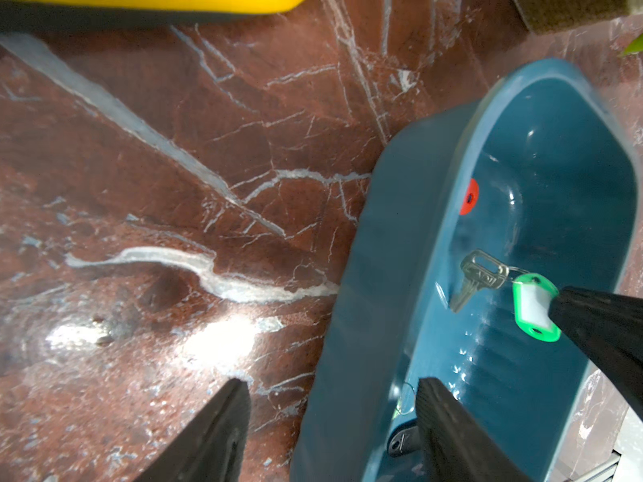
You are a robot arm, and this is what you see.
Q1. Determine the axial distance between the fingertips and the green-tagged key at column 536, row 291.
(a) 2.7 centimeters
(b) 3.8 centimeters
(c) 5.4 centimeters
(d) 7.8 centimeters
A1. (c)

Q2. On which side, left or right, of the fingers is the green-tagged key at column 536, row 291?
(a) right
(b) left
A2. (a)

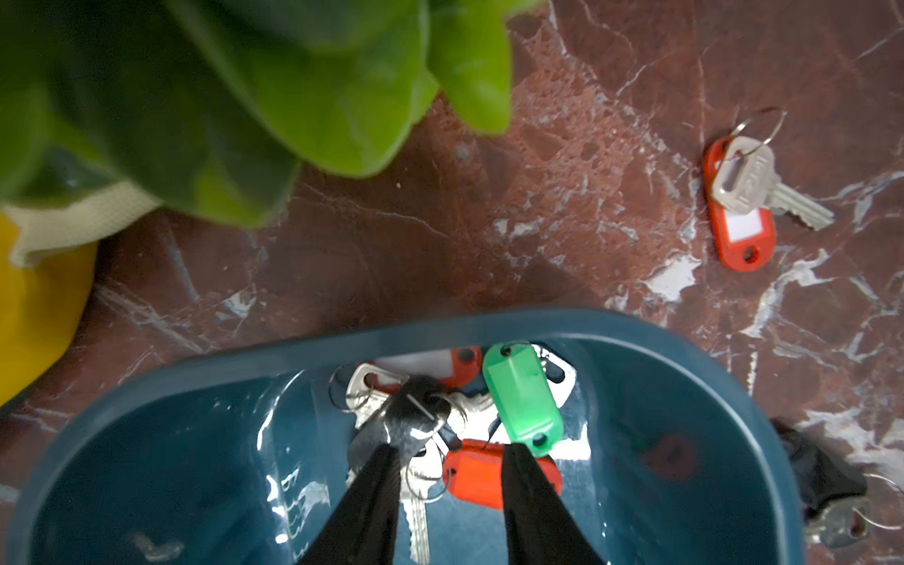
Q3. Determine the axial distance between the fingertips and the green-tagged key at column 513, row 369.
(a) 2.9 centimeters
(b) 1.8 centimeters
A3. (a)

Q4. On which side, left or right, of the fingers is the green-tagged key at column 513, row 369?
(a) left
(b) right
A4. (b)

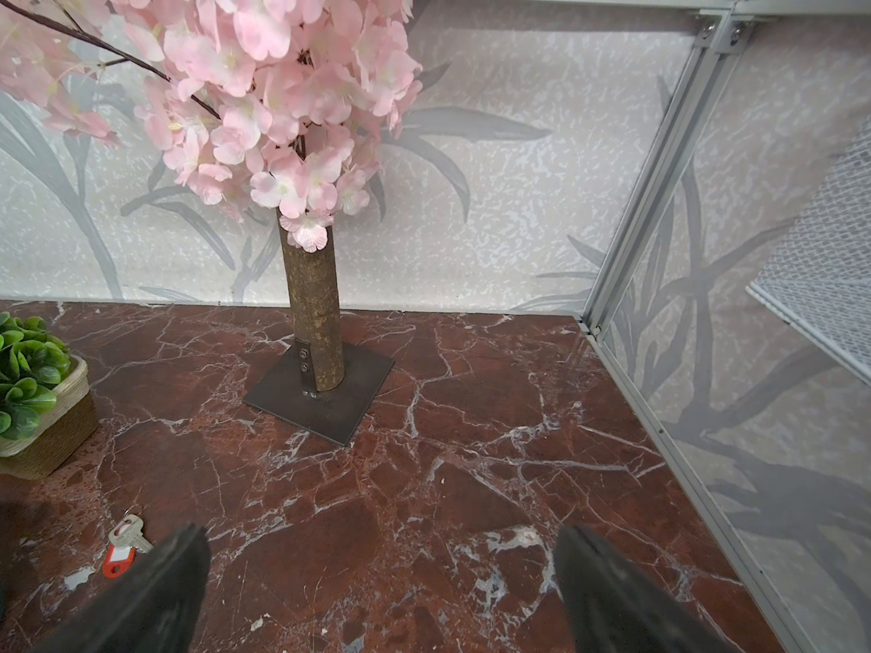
Q5. Determine the axial distance between the fingertips and the red tag at column 118, row 559.
(a) 4.7 centimeters
(b) 2.8 centimeters
(c) 13.4 centimeters
(d) 8.0 centimeters
A5. (c)

Q6. On which side, left or right, of the fingers is the red tag at column 118, row 559?
(a) right
(b) left
A6. (b)

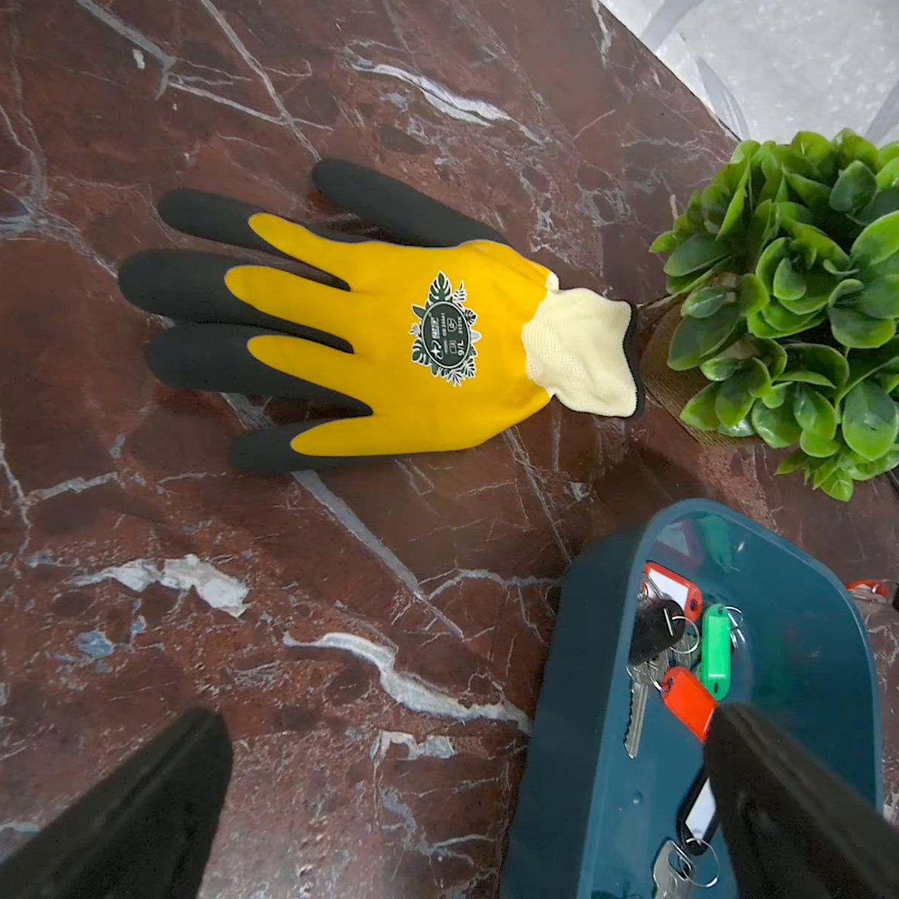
Q7. Determine the axial distance between the fingertips and the green-tagged key at column 716, row 625.
(a) 7.4 centimeters
(b) 15.0 centimeters
A7. (b)

Q8. On which side, left or right, of the fingers is the red-tagged key at column 691, row 703?
(a) right
(b) left
A8. (a)

